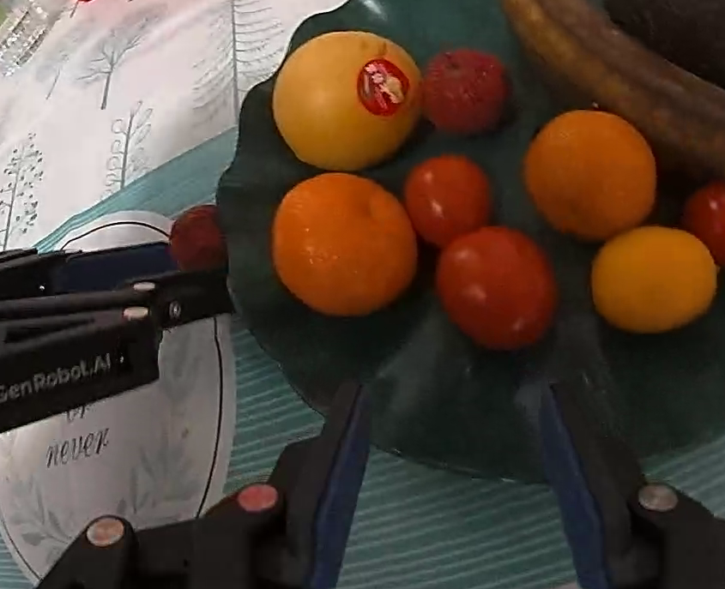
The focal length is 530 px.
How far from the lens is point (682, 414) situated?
0.376 ft

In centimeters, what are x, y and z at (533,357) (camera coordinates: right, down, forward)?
(5.0, 1.9, 14.8)

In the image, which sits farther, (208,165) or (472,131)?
(208,165)

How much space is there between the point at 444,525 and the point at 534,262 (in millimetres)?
86

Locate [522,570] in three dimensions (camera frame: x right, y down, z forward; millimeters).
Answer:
(45, 85, 138)

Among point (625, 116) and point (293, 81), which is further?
point (293, 81)

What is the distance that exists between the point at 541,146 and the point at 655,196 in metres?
0.037

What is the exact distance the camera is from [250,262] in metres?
0.185

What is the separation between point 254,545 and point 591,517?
54 mm

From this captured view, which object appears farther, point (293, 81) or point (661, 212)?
point (293, 81)

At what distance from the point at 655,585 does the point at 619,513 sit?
15mm

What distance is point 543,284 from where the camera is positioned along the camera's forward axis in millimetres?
141

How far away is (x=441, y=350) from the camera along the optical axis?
0.159m

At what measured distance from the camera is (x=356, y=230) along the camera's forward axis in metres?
0.152

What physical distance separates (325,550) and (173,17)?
384 mm

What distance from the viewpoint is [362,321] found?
0.170 meters

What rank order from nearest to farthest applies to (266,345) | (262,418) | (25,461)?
(266,345), (262,418), (25,461)

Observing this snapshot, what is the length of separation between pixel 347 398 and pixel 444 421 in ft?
0.128

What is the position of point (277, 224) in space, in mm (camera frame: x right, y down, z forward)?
(-27, -22, 165)

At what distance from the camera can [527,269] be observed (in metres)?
0.141

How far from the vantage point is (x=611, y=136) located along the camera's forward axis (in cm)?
13.2

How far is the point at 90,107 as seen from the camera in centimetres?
33.2

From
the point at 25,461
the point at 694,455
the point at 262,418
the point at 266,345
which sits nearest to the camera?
the point at 694,455
